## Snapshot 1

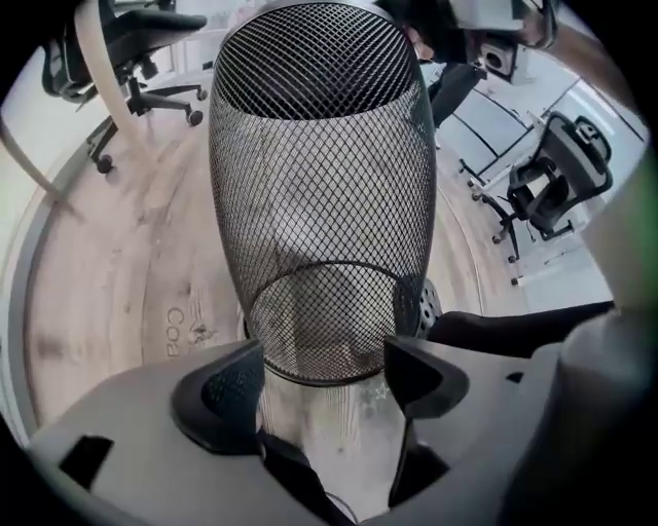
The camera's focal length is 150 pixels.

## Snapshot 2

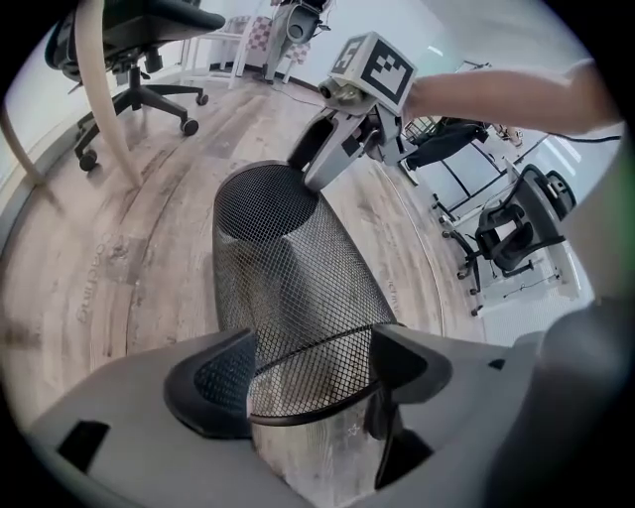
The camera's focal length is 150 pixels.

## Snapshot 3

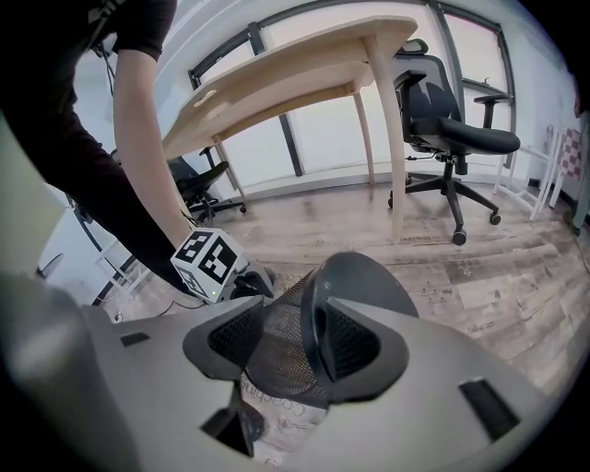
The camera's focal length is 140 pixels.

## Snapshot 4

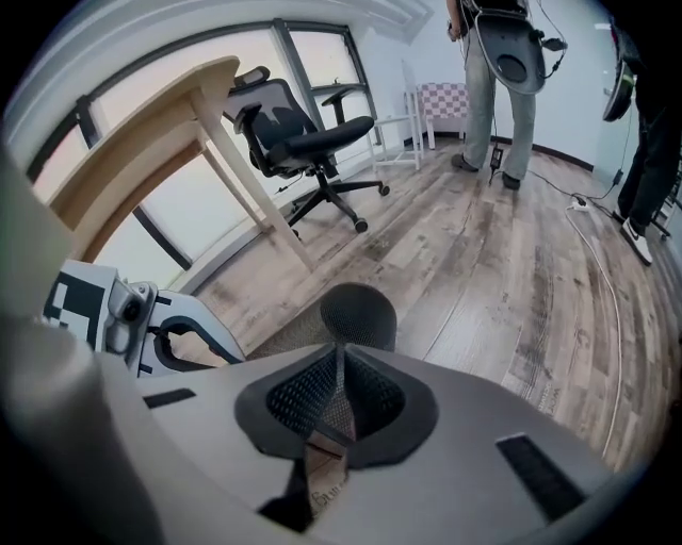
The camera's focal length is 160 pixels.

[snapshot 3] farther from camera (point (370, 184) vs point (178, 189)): point (370, 184)
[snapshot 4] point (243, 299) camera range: 69.2 centimeters
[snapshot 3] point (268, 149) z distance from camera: 133.8 centimeters
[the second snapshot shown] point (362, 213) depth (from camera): 57.7 centimeters
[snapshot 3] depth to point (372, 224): 65.6 centimeters
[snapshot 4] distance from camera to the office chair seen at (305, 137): 46.6 centimeters
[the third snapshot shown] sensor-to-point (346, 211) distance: 81.1 centimeters
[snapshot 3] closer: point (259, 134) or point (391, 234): point (391, 234)
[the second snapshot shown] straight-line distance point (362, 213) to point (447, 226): 141.2 centimeters
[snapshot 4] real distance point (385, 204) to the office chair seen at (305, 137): 55.5 centimeters
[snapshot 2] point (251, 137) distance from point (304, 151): 49.5 centimeters
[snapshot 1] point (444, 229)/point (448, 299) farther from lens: point (444, 229)
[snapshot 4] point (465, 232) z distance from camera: 55.1 centimeters
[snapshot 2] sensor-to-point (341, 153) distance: 14.6 centimeters
